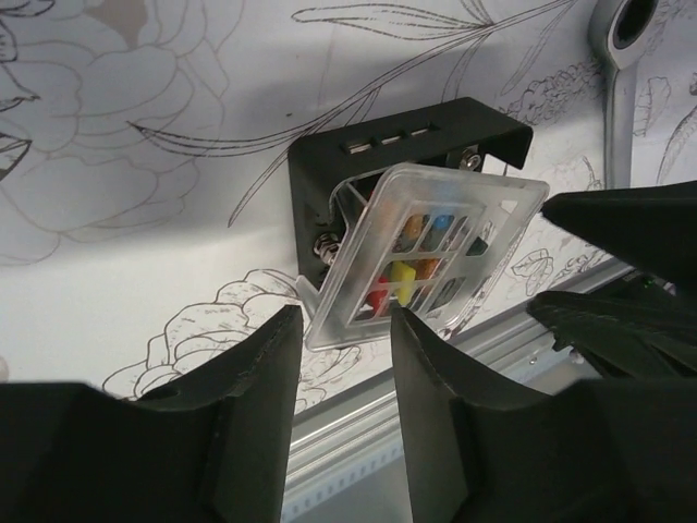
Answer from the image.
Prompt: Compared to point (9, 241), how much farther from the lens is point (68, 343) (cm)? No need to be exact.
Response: around 3 cm

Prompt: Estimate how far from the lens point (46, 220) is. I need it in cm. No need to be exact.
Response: around 12 cm

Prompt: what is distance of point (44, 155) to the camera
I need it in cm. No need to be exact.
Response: around 11 cm

